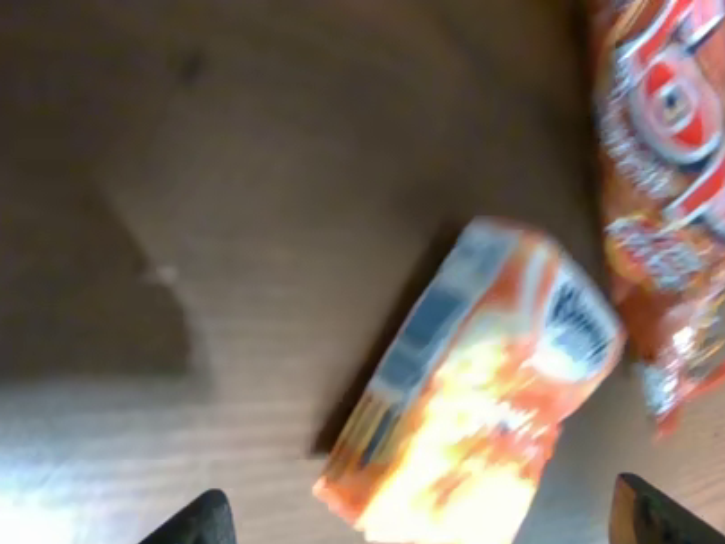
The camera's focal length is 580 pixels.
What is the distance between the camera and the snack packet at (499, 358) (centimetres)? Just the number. 12.7
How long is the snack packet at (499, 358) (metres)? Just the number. 0.075
